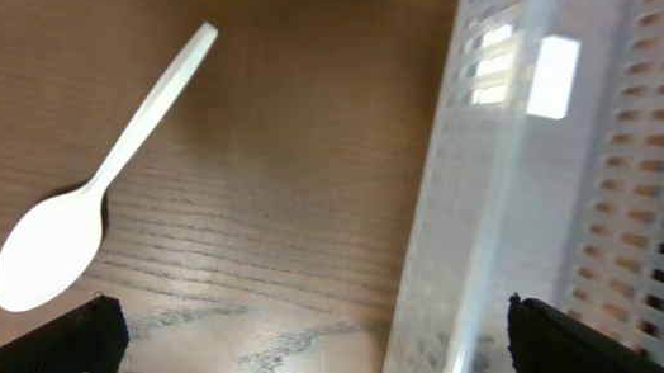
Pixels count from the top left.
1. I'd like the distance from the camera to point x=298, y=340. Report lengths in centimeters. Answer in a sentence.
Measured from the camera, point x=298, y=340 is 24.0 cm away.
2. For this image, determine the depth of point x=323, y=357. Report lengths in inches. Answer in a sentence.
Point x=323, y=357 has a depth from the camera of 9.7 in.
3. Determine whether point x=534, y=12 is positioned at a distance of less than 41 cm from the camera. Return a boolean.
true
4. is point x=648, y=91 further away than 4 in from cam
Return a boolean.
true
